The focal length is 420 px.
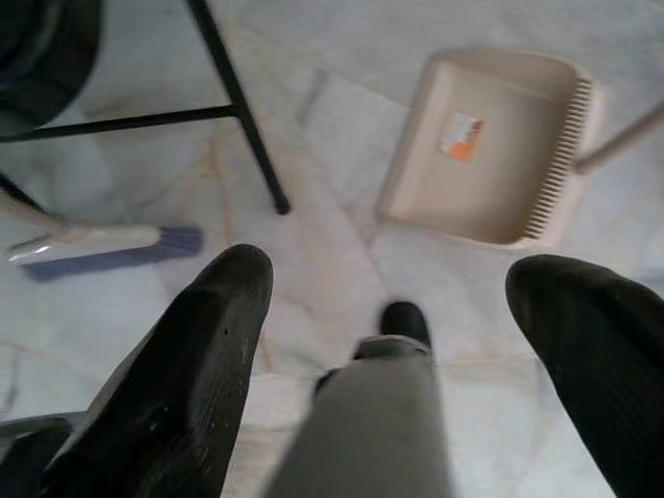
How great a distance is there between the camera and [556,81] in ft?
1.795

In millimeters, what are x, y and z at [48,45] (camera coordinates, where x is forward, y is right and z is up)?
(259, -179, 128)

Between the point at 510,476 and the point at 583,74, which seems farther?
the point at 510,476

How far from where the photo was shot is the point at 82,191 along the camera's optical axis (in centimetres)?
76.1

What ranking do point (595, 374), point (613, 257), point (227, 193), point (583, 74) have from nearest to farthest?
point (595, 374) < point (583, 74) < point (613, 257) < point (227, 193)

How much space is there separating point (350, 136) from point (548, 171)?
28.8cm

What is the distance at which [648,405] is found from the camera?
0.199ft

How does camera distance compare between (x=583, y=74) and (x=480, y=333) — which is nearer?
(x=583, y=74)

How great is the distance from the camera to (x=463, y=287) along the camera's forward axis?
0.612 metres

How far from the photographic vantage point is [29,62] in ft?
0.843

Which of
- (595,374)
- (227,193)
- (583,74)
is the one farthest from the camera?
(227,193)

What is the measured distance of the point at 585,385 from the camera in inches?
2.94

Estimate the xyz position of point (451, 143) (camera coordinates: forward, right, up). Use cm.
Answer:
(61.2, 17.4, 15.5)

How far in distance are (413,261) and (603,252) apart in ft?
0.860

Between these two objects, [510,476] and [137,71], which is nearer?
[510,476]

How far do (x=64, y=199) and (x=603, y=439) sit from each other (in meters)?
0.893

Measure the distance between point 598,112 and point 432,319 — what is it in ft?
1.128

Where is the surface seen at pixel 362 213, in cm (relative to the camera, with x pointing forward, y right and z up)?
(64.1, 4.5, 5.5)

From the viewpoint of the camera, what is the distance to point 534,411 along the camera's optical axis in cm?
59.1

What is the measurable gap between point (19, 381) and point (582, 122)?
0.966 m

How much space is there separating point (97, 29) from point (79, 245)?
15.06 inches

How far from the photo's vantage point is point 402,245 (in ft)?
2.063

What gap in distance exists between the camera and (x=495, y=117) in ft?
1.972
